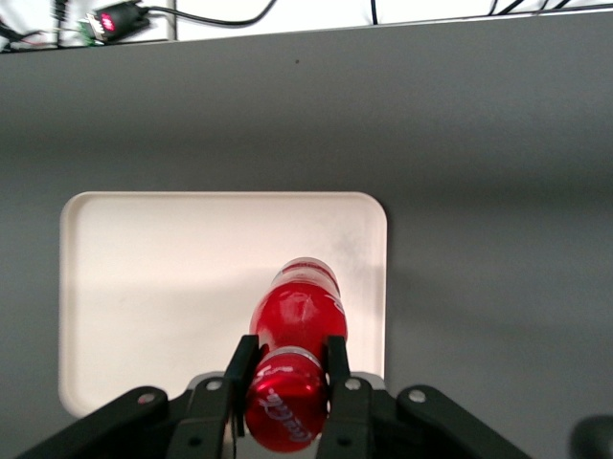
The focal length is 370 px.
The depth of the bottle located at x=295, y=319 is 15.2 cm.
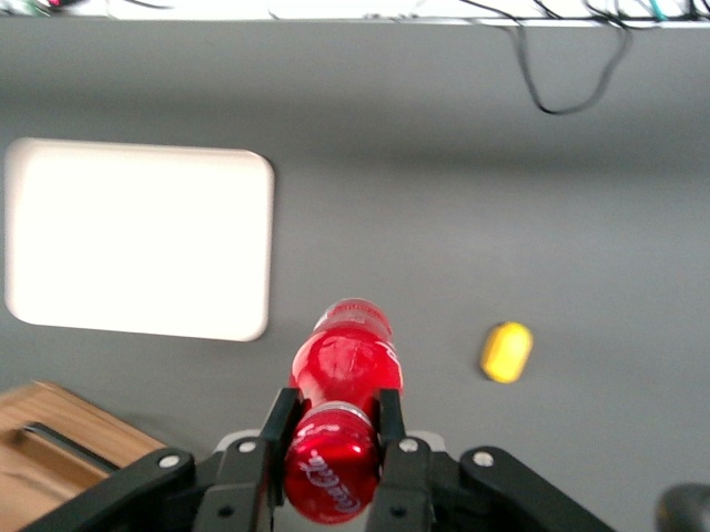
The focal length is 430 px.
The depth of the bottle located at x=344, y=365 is 15.2 cm.
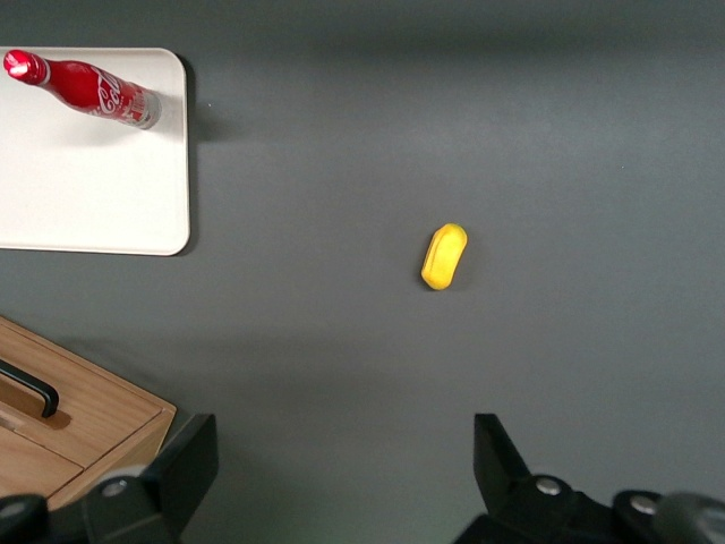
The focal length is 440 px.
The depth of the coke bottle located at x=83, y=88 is 45.1 cm.
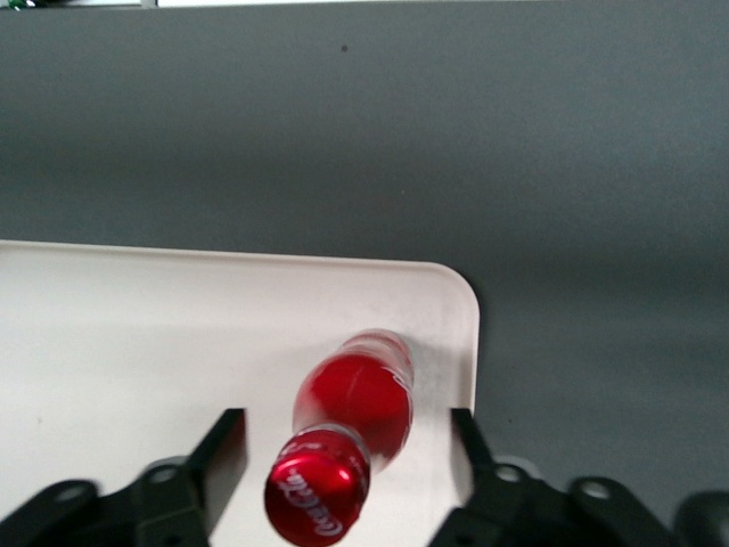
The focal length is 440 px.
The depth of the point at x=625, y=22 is 30.0 cm.
